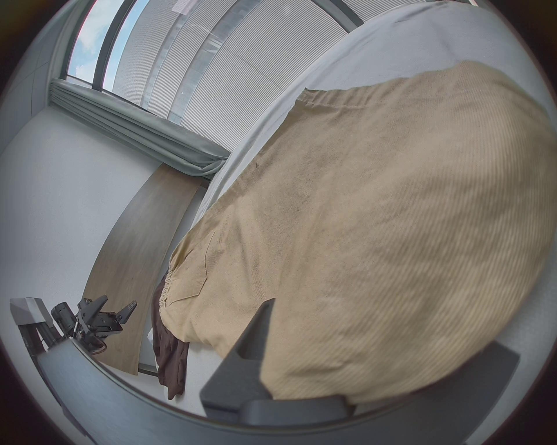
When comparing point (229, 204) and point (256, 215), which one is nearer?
point (256, 215)

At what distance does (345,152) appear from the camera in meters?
0.114

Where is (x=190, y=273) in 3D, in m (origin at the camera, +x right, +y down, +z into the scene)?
(-0.160, 0.094, 0.245)

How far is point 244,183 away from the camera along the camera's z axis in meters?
0.236

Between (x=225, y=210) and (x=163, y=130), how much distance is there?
1.179 meters

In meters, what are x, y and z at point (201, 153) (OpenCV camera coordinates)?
(-0.602, -0.551, 1.050)

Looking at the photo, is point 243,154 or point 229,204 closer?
point 229,204

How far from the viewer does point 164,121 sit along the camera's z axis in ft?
2.760

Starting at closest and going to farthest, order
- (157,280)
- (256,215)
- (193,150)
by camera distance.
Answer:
(256,215) → (157,280) → (193,150)

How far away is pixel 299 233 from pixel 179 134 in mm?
1291

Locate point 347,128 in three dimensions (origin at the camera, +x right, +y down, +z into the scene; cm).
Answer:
(6.7, -9.0, 12.2)

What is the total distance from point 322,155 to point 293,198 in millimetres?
49

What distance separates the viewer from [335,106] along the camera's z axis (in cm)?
13.2

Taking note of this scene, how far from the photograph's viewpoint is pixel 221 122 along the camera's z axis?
98.7cm

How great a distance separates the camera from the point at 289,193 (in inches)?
5.87

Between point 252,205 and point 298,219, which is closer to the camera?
point 298,219

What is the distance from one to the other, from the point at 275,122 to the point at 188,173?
1.054 m

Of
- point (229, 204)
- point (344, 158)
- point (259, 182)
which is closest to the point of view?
point (344, 158)

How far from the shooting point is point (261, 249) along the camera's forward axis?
144 mm

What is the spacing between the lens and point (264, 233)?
15.2 centimetres

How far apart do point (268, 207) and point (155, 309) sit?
1.655ft

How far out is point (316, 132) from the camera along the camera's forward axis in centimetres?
14.9

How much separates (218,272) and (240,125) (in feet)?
3.846
